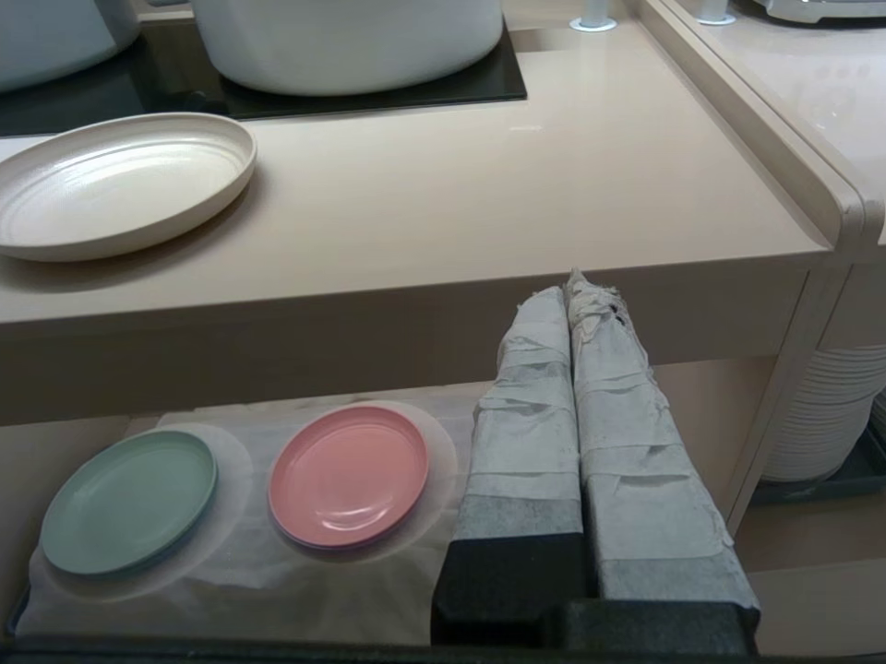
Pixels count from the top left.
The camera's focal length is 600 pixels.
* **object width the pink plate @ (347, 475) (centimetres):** 19.2
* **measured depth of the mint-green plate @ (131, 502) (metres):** 0.721
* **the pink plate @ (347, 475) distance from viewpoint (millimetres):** 730
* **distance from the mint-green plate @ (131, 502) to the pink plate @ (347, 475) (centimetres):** 26.7
